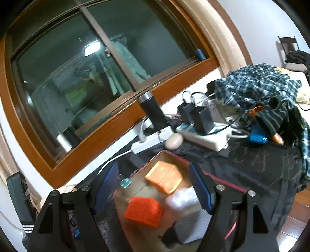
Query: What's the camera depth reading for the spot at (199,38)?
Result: approx. 74 cm
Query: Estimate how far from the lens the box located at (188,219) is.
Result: approx. 13 cm
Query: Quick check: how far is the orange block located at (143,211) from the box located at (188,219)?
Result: approx. 9 cm
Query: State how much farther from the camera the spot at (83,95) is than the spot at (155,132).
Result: approx. 27 cm
